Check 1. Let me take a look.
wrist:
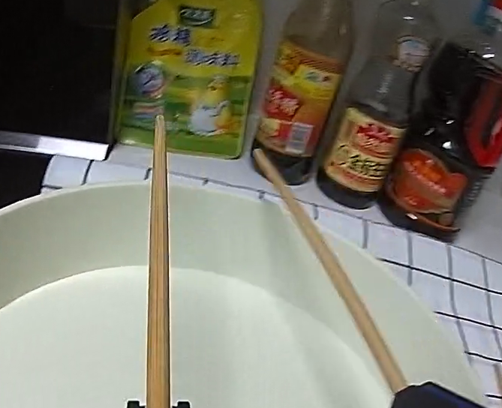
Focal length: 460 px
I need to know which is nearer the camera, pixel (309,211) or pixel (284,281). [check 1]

Pixel (284,281)

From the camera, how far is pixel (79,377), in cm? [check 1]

Around 20.1 centimeters

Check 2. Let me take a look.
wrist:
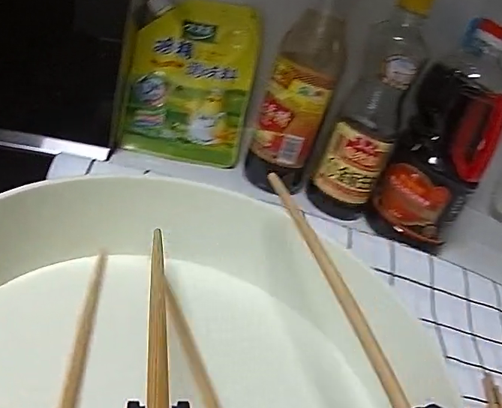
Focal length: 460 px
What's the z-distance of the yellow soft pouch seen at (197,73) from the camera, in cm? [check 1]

Around 43.7 centimeters

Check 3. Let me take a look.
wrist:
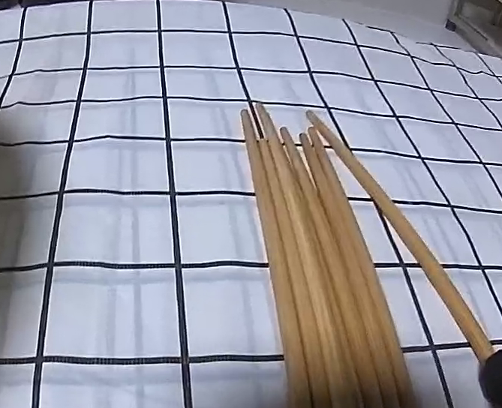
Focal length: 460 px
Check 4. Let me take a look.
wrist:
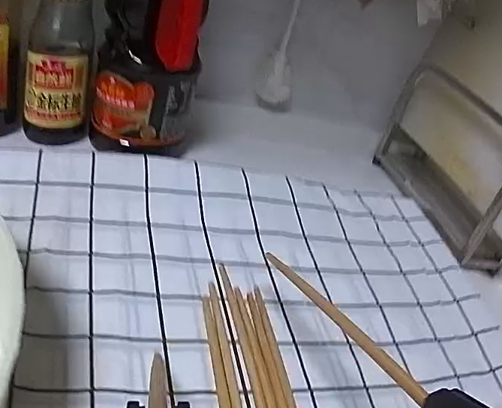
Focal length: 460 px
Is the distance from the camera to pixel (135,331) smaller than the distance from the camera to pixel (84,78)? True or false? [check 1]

True

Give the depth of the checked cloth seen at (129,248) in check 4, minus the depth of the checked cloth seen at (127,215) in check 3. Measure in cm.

15.8 centimeters

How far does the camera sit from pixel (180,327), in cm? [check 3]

Around 14.5 centimeters

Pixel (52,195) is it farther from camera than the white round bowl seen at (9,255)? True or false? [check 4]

True

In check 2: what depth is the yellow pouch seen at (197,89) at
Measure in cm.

Around 46.5 centimeters

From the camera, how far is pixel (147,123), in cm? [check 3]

Around 22.6 centimeters

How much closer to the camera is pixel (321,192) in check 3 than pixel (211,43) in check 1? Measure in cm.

22.9 centimeters

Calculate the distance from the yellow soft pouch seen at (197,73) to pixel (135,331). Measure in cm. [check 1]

Around 28.2 centimeters

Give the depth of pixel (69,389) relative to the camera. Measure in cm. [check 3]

Around 12.2 centimeters

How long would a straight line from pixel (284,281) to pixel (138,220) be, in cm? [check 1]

Around 9.5 centimeters

